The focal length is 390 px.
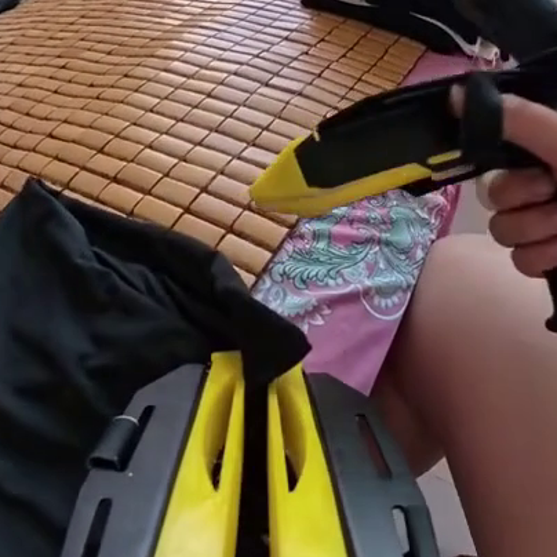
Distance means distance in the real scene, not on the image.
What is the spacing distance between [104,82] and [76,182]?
0.599ft

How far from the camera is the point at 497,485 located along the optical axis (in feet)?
0.754

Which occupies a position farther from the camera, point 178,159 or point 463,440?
point 178,159

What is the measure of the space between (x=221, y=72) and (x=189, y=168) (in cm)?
17.1

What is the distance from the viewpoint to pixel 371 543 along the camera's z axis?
58 mm

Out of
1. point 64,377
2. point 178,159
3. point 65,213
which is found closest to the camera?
point 64,377

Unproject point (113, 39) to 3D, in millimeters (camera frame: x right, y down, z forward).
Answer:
(-232, -362, 492)

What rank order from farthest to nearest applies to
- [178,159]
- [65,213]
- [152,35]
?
1. [152,35]
2. [178,159]
3. [65,213]

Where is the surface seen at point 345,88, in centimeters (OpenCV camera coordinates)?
(7.6, -21.8, 41.9)

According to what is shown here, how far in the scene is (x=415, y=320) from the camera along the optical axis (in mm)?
324

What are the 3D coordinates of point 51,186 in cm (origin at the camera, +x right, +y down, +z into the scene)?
(-21.1, -9.4, 32.8)

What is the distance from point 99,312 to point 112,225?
0.255 ft

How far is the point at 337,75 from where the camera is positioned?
43.5 centimetres

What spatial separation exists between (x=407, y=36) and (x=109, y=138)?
17.22 inches

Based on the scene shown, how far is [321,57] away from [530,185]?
1.294 feet

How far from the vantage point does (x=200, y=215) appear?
31.1cm

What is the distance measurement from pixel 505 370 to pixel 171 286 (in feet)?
0.818

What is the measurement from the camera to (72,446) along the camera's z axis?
0.644ft

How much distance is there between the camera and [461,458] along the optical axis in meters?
0.262

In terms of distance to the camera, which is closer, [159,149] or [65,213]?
[65,213]

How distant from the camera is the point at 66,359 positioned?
223 millimetres

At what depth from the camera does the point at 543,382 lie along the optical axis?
0.232 m

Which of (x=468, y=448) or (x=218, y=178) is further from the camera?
(x=218, y=178)
